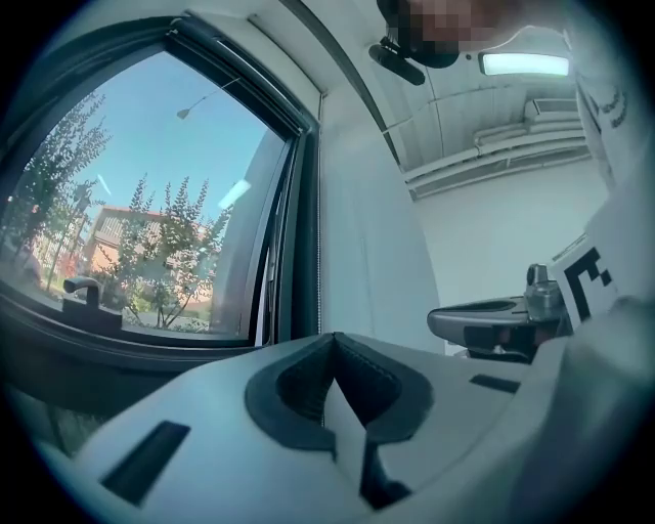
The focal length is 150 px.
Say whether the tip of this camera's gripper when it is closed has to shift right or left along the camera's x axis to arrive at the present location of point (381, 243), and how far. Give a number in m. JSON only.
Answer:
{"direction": "right", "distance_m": 0.089}

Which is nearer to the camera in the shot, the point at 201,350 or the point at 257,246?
the point at 201,350

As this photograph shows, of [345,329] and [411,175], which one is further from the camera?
[411,175]

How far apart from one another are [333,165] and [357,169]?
0.108 meters

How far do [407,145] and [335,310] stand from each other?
1.918 meters

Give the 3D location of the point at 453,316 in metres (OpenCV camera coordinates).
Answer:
(0.117, 0.053, 0.117)

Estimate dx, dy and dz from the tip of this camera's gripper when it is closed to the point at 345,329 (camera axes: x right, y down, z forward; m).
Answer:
(0.023, 0.075, 0.162)

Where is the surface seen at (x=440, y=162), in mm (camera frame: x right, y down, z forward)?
(1104, -972, 1180)

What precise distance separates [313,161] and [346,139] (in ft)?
0.434

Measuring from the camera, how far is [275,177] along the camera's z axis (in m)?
0.438

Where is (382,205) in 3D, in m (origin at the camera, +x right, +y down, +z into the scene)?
(0.109, -0.112, 0.296)

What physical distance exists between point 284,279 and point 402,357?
26.6cm

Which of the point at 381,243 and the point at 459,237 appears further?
the point at 459,237

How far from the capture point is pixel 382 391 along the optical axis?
0.061 m

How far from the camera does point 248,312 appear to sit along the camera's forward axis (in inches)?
12.49

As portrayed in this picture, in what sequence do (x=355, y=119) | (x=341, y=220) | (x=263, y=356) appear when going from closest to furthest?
1. (x=263, y=356)
2. (x=341, y=220)
3. (x=355, y=119)

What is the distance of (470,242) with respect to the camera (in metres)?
1.245

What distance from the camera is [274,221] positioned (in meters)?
0.400

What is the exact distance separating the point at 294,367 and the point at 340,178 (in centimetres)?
43.2

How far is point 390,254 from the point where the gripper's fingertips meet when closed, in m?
0.192

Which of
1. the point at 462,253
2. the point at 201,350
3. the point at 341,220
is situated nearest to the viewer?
the point at 201,350

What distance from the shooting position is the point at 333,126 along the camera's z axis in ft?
1.695

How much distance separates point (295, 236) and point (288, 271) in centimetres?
10.4

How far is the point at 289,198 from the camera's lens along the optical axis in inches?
14.78

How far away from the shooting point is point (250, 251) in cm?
36.3

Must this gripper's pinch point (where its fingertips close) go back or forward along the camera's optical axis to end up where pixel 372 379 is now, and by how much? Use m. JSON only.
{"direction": "back", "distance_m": 0.042}

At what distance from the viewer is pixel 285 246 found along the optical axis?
32.3 cm
